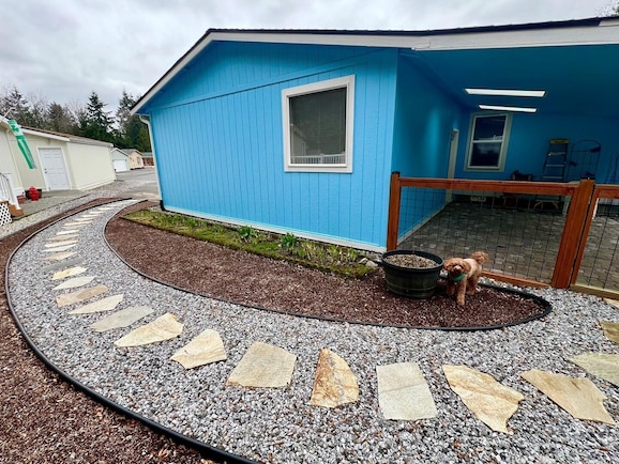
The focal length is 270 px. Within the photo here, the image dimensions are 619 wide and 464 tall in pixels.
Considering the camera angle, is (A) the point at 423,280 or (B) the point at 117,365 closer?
(B) the point at 117,365

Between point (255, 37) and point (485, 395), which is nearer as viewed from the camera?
point (485, 395)

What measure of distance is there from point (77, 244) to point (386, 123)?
5411 mm

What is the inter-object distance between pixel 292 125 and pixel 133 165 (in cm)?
3656

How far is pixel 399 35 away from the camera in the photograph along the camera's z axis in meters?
2.91

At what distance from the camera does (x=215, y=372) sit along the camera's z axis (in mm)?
1818

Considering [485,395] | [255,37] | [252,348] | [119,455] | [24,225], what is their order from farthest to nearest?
[24,225]
[255,37]
[252,348]
[485,395]
[119,455]

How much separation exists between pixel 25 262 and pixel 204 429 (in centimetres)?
441

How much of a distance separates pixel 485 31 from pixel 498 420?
312cm

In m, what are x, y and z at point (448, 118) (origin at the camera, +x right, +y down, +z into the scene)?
(2.99, -2.48, 5.91)

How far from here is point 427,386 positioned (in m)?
1.70

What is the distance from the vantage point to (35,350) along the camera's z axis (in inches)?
80.2

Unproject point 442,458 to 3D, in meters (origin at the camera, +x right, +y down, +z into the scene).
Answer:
(0.61, 1.04, 1.28)

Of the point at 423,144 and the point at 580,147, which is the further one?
the point at 580,147

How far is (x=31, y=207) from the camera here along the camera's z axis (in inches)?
316

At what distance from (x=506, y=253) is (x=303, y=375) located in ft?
11.5

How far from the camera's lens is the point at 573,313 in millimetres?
2440

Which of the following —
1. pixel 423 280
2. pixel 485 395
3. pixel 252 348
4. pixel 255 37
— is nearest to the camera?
pixel 485 395

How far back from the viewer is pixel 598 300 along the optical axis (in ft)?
8.64

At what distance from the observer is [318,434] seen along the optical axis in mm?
1398

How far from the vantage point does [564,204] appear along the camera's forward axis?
683 cm

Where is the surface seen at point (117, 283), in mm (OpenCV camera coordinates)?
(-2293, 614, 3160)

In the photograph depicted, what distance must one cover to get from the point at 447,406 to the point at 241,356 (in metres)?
1.34
